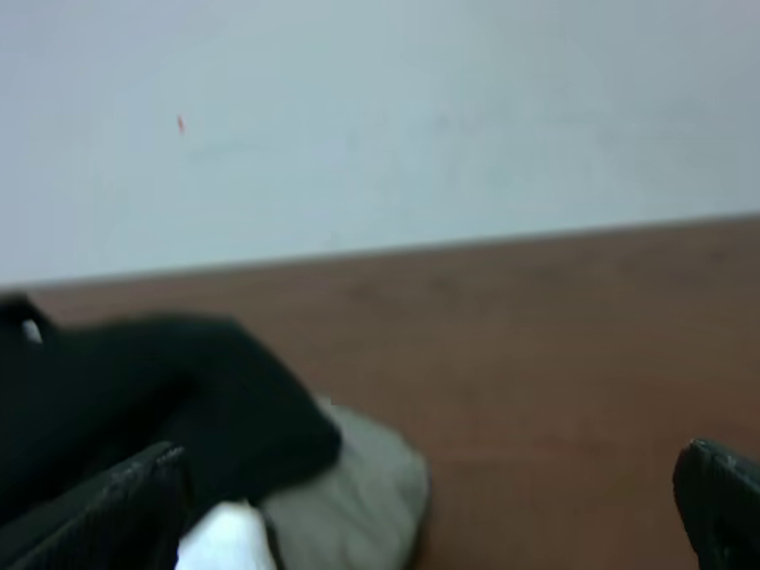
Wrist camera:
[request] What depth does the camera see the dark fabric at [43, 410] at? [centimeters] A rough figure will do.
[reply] 18 centimetres.
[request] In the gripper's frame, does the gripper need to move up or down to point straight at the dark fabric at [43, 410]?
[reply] Down.
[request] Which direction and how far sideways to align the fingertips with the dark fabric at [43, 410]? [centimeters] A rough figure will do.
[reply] 14 centimetres to the left.
